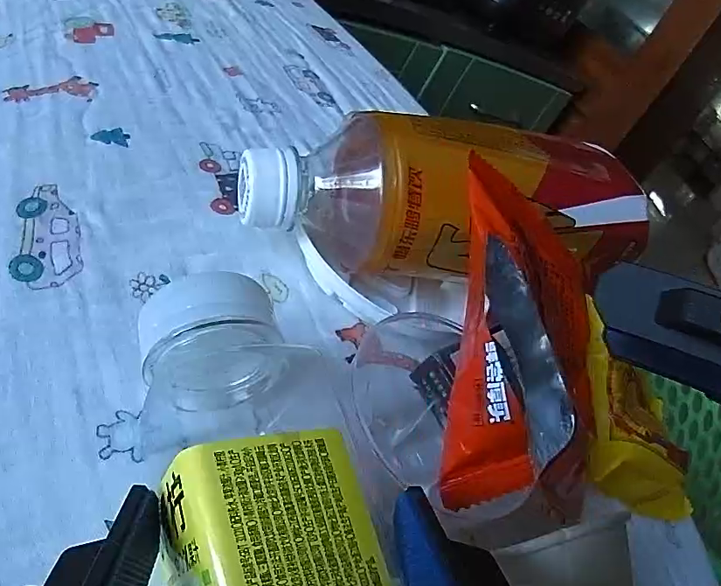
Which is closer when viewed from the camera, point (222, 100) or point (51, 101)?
point (51, 101)

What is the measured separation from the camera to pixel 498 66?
882 millimetres

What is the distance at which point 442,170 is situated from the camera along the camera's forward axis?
19.1 cm

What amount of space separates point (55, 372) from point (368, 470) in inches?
4.28

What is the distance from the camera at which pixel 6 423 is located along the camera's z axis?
0.129m

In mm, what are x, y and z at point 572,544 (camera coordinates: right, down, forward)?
(54, 58, 114)

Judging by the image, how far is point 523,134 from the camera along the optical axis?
0.223 metres

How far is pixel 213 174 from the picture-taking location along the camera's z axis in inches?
9.54

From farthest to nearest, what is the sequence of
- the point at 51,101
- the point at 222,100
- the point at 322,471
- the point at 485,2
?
the point at 485,2
the point at 222,100
the point at 51,101
the point at 322,471

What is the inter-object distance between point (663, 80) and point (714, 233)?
12.439ft

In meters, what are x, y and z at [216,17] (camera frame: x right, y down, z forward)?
(-0.104, -0.221, 0.375)

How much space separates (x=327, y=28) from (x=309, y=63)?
104 mm

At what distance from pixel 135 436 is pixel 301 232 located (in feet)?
0.344

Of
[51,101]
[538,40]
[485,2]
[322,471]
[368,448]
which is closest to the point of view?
[322,471]

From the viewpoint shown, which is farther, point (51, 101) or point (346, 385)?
point (51, 101)

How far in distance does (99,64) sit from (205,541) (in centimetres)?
28.2

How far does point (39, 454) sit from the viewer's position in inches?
5.06

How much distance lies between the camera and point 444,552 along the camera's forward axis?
0.090 meters

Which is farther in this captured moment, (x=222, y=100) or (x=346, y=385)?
(x=222, y=100)

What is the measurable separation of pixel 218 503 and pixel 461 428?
70 mm

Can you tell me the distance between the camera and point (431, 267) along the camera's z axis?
21.0 cm

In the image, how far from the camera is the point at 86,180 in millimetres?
204

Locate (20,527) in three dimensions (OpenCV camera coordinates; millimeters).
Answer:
(-90, 61, 113)
